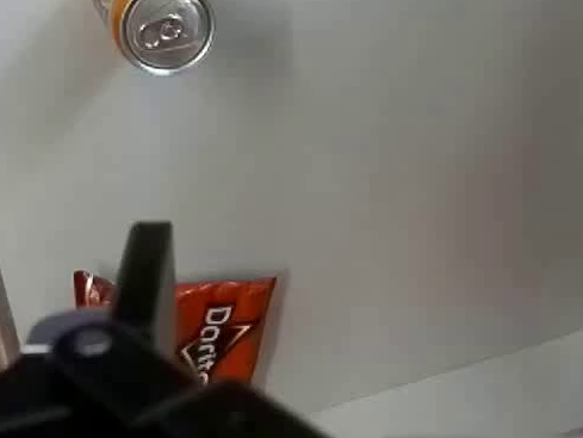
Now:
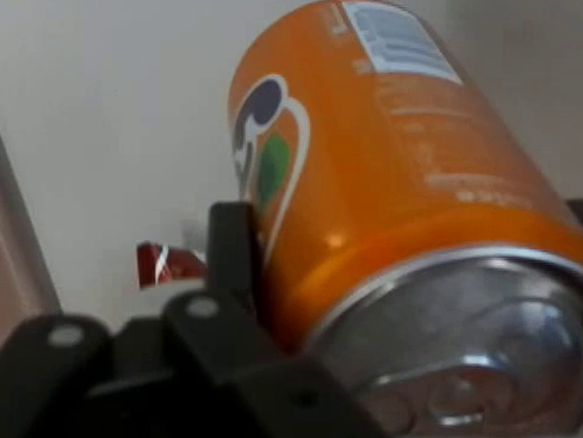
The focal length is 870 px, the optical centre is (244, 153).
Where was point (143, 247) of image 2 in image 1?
[77, 274]
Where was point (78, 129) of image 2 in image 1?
[31, 200]
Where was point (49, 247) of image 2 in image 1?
[11, 288]
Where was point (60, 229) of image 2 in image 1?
[18, 273]
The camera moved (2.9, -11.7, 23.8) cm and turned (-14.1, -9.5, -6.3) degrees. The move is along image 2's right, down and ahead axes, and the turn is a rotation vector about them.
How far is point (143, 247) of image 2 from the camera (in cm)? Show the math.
In image 1: (77, 274)
Lens distortion: small
With the camera's turn undone = (77, 274) rotated by (14.1, 9.5, 6.3) degrees = (224, 48)
Shift in y = 48 - 247 = -199 px
Pixels from centre = 48 - 153 = -105 px
Depth = (focal length * move down - pixels from centre * move ahead) / shift = (870 * (-11.7) - (-105) * 23.8) / (-199) = (-10179 - (-2499)) / (-199) = -7680 / (-199) = 38.6 cm
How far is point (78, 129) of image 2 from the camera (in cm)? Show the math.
In image 1: (31, 200)
Lens distortion: small
With the camera's turn undone = (31, 200) rotated by (14.1, 9.5, 6.3) degrees = (185, -31)
Shift in y = -31 - 129 = -160 px
Pixels from centre = -31 - 153 = -184 px
Depth = (focal length * move down - pixels from centre * move ahead) / shift = (870 * (-11.7) - (-184) * 23.8) / (-160) = (-10179 - (-4379.2)) / (-160) = -5799.8 / (-160) = 36.2 cm
